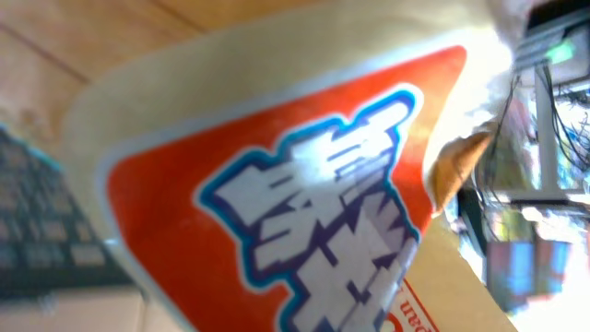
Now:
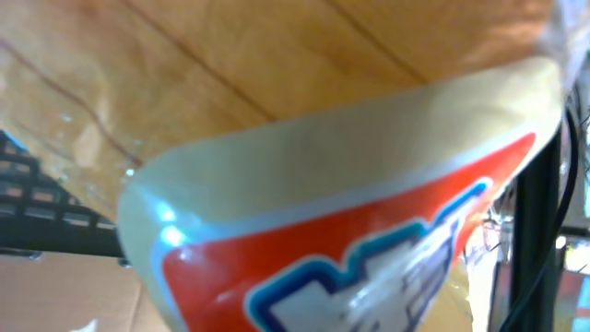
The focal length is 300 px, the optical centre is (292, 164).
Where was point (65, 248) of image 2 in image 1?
[84, 286]
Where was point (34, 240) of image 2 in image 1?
[46, 281]
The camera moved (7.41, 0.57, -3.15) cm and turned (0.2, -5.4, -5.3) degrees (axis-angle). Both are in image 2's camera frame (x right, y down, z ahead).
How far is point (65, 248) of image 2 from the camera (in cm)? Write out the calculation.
Match in image 1: (84, 286)
Lens distortion: small
With the camera's turn undone = (84, 286) rotated by (-0.2, 5.4, 5.3) degrees = (114, 263)
Parallax in x = 114 - 65 = 49 px
Pixels from centre = 114 - 292 = -178 px
Depth = (focal length * move right - pixels from centre * move ahead) / parallax = (300 * 7.41 - (-178) * (-3.15)) / 49 = (2223 - 560.7) / 49 = 1662.3 / 49 = 33.9 cm
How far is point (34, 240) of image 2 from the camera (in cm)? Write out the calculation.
Match in image 1: (46, 281)
Lens distortion: small
With the camera's turn undone = (46, 281) rotated by (-0.2, 5.4, 5.3) degrees = (81, 254)
Parallax in x = 81 - 34 = 47 px
Pixels from centre = 81 - 292 = -211 px
Depth = (focal length * move right - pixels from centre * move ahead) / parallax = (300 * 7.41 - (-211) * (-3.15)) / 47 = (2223 - 664.65) / 47 = 1558.35 / 47 = 33.2 cm
